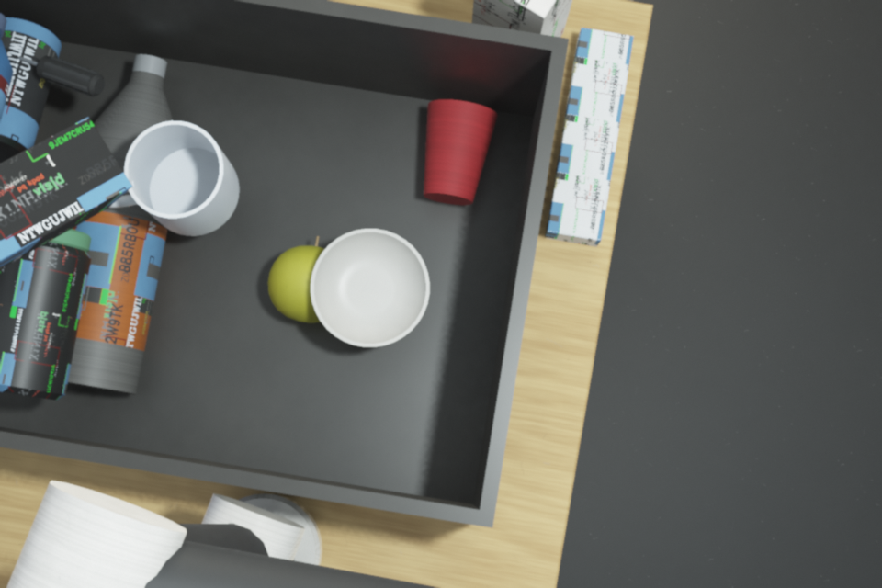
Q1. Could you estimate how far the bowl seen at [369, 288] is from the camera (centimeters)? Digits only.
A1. 129

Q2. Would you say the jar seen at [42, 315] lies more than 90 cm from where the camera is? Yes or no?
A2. yes

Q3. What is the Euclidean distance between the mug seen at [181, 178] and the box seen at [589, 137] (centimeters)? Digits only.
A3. 38

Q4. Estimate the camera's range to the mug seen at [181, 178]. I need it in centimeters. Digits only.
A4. 128

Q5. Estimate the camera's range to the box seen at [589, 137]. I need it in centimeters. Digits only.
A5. 134

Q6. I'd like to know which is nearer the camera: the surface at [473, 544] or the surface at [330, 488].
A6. surface at [330, 488]

